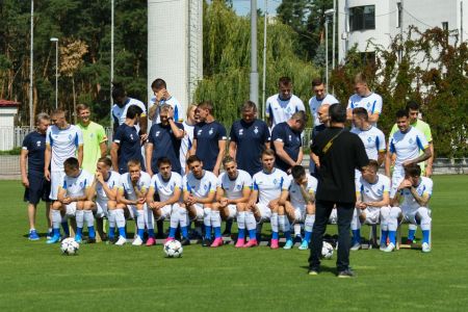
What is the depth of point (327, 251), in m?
14.555
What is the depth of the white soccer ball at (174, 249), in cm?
1480.5
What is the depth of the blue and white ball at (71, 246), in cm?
1532.8
